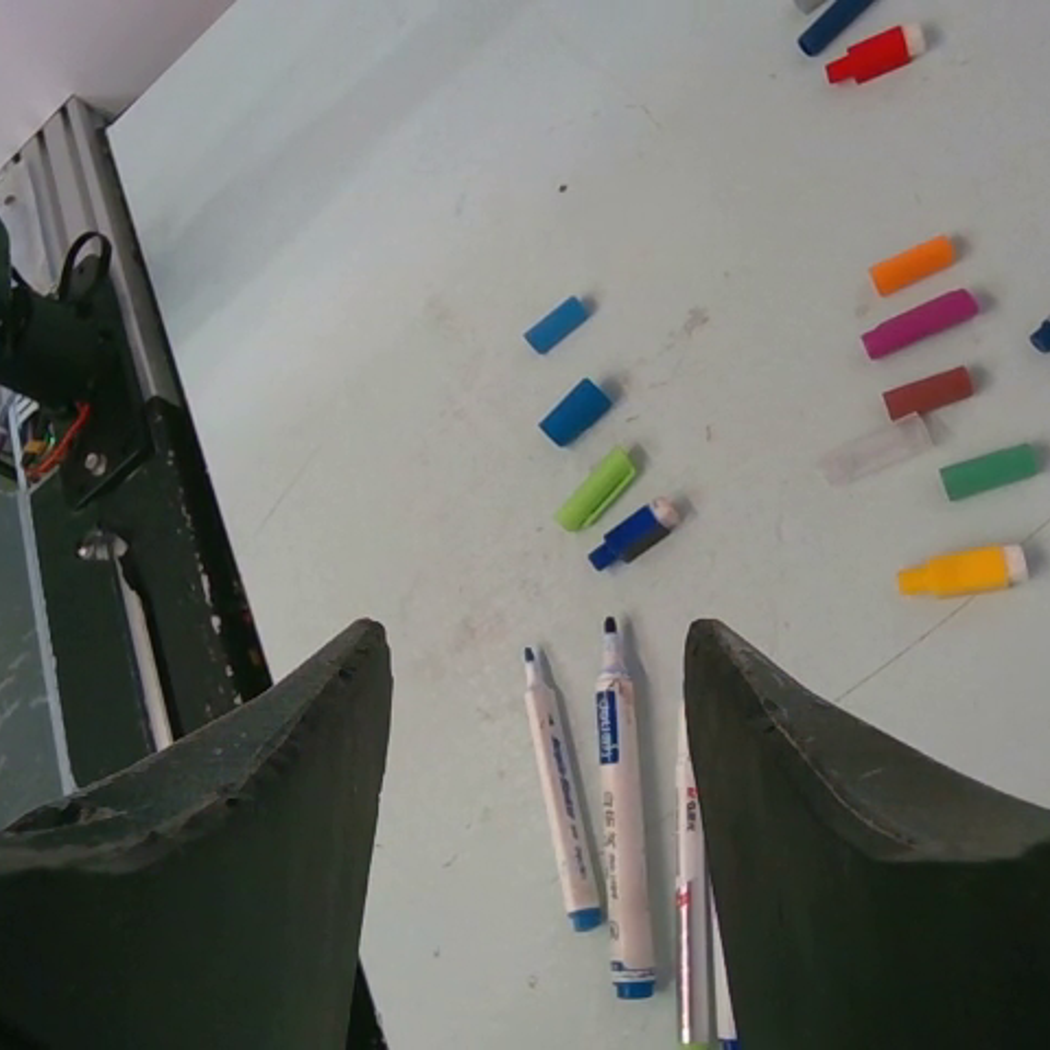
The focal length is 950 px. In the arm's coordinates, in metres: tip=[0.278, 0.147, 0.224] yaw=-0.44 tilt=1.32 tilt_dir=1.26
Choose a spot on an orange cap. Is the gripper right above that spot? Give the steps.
Orange cap: at (922, 261)
Spot straight below the gripper: (835, 795)
Offset right in the image ≈ 0.061 m
Offset up in the image ≈ 0.195 m
Image right, in the arm's axes = (cos(yaw), sin(yaw)) = (cos(-0.44), sin(-0.44)) = (0.905, -0.426)
Image up, in the arm's axes = (-sin(yaw), cos(yaw)) = (0.426, 0.905)
Move = offset right × image right + offset up × image up = 0.061 × (0.905, -0.426) + 0.195 × (0.426, 0.905) = (0.138, 0.150) m
Goal = tip + move = (0.278, 0.147) + (0.138, 0.150) = (0.416, 0.297) m
Length of the move = √(0.138² + 0.150²) = 0.204 m
Lined up (within 0.02 m)? 0.204 ≥ 0.02, so no
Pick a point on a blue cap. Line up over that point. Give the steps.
Blue cap: at (580, 410)
Spot straight below the gripper: (835, 795)
Offset right in the image ≈ -0.086 m
Offset up in the image ≈ 0.168 m
Image right, in the arm's axes = (cos(yaw), sin(yaw)) = (cos(-0.44), sin(-0.44)) = (0.905, -0.426)
Image up, in the arm's axes = (-sin(yaw), cos(yaw)) = (0.426, 0.905)
Move = offset right × image right + offset up × image up = -0.086 × (0.905, -0.426) + 0.168 × (0.426, 0.905) = (-0.006, 0.189) m
Goal = tip + move = (0.278, 0.147) + (-0.006, 0.189) = (0.272, 0.336) m
Length of the move = √((-0.006)² + 0.189²) = 0.189 m
Lined up before the move (within 0.02 m)? 0.189 ≥ 0.02, so no
